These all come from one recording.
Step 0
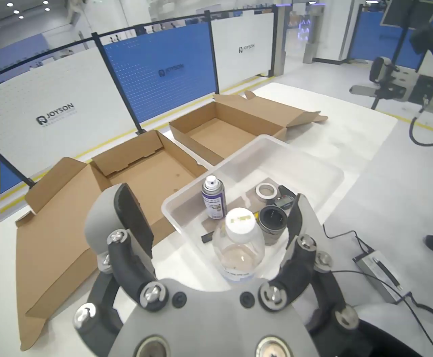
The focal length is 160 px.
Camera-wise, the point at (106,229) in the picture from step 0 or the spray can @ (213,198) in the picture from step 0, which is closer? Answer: The point at (106,229) in the picture from step 0, by the look of it.
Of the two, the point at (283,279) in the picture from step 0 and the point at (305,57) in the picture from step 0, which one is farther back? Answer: Farther: the point at (305,57) in the picture from step 0
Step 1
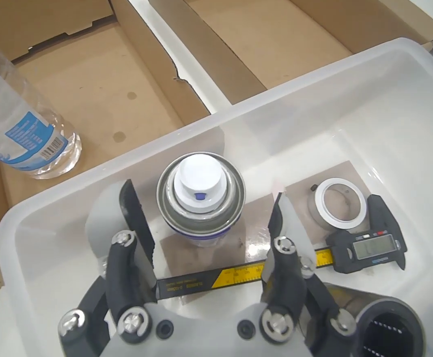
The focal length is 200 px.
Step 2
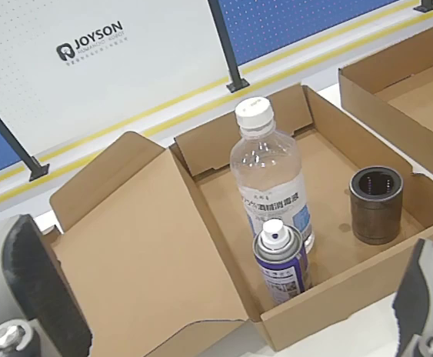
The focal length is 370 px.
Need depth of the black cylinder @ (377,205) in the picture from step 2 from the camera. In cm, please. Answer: Around 35 cm.
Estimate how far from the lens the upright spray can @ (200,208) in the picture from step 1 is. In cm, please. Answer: 9 cm or so.
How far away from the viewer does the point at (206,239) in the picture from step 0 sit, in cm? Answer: I'd say 34 cm.
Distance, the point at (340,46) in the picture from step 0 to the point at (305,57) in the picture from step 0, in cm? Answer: Estimated: 69 cm.
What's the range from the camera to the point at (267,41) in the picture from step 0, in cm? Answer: Depth: 273 cm.
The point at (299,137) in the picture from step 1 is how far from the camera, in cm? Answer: Estimated at 21 cm.
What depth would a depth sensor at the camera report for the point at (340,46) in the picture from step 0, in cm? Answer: Close to 304 cm.
